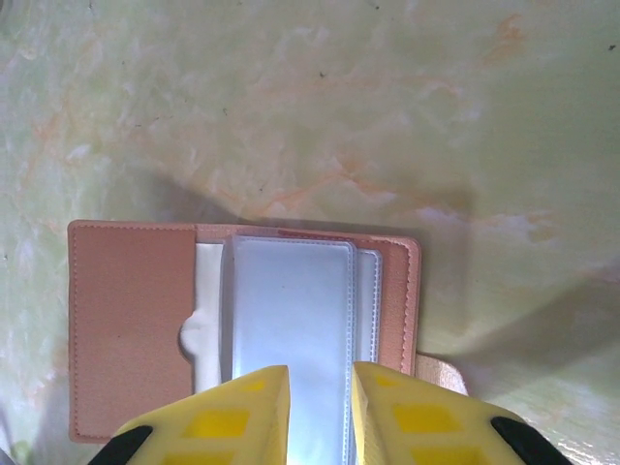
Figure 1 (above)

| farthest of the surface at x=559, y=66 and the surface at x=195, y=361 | surface at x=195, y=361 |
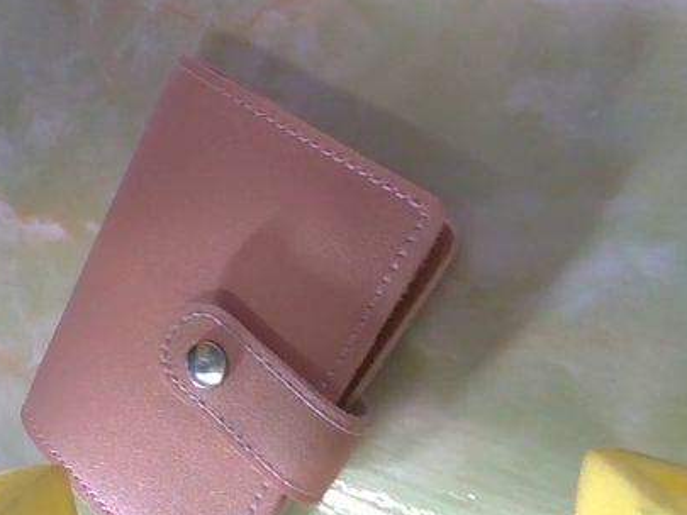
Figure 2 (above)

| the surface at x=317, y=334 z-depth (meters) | 0.13 |
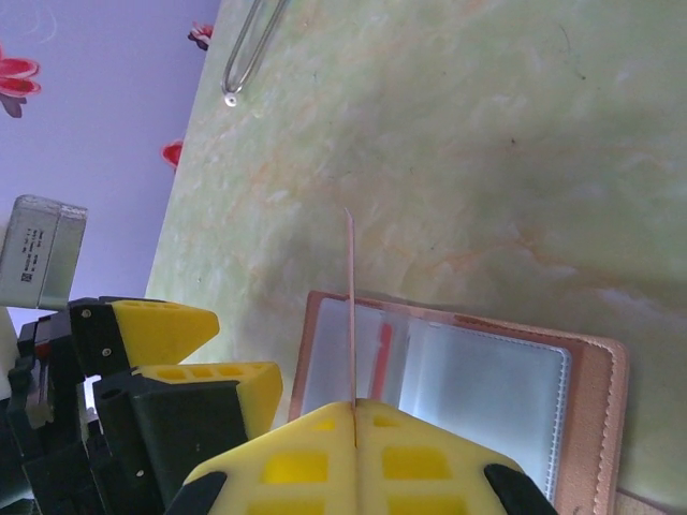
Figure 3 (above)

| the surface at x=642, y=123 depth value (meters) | 0.13 |
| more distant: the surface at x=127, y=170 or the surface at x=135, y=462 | surface at x=127, y=170 |
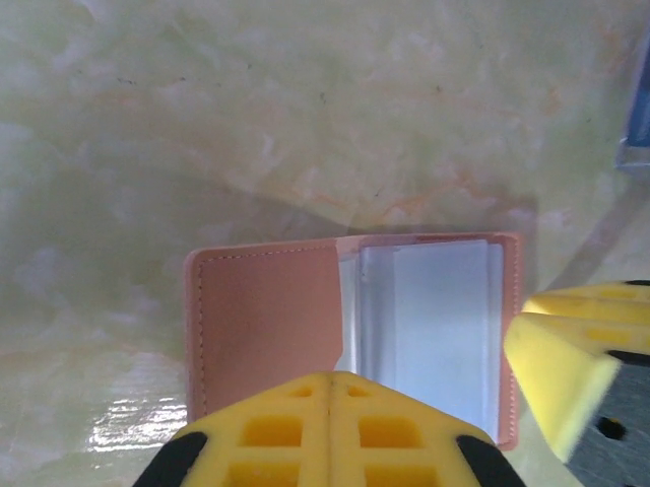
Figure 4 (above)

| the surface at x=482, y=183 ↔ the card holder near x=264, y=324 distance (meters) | 0.12 |
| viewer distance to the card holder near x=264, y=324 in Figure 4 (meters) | 0.14 |
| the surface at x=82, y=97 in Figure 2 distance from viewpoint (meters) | 0.18 |
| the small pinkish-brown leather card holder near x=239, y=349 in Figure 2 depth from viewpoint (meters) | 0.13 |
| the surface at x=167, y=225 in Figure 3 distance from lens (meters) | 0.53 |
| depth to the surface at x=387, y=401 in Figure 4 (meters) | 0.08 |
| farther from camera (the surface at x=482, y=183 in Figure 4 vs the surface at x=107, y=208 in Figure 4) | surface at x=482, y=183 in Figure 4 |
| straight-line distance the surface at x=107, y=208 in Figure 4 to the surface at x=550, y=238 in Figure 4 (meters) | 0.20 |
